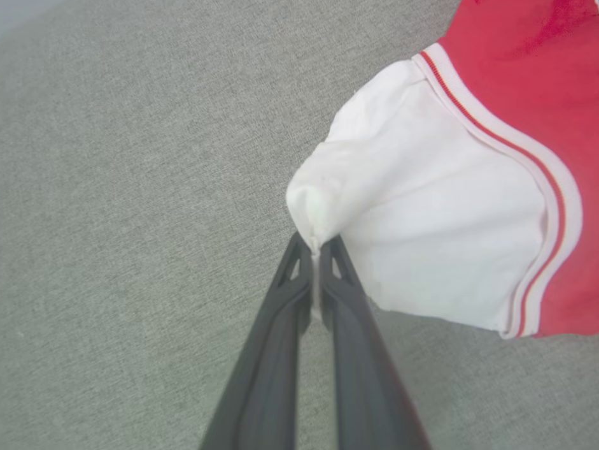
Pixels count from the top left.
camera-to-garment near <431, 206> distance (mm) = 130
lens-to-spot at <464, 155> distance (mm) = 139
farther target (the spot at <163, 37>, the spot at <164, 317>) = spot at <163, 37>
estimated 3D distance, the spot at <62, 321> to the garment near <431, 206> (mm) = 208
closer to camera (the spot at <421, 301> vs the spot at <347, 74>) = spot at <421, 301>
